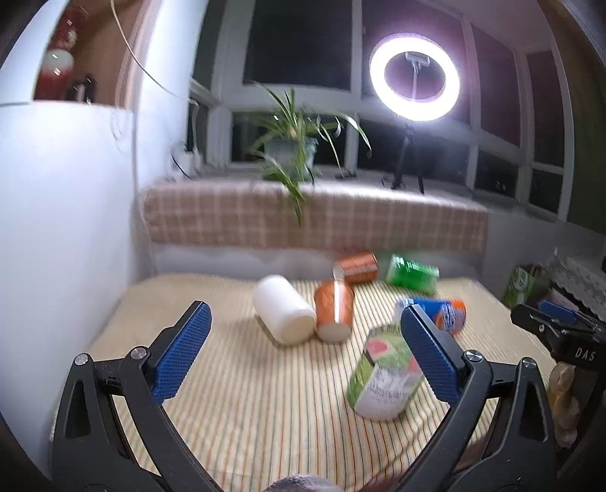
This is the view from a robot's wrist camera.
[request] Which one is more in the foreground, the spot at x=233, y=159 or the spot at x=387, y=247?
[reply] The spot at x=387, y=247
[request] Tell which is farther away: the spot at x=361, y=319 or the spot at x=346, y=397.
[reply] The spot at x=361, y=319
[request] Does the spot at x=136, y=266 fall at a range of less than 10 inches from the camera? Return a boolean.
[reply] False
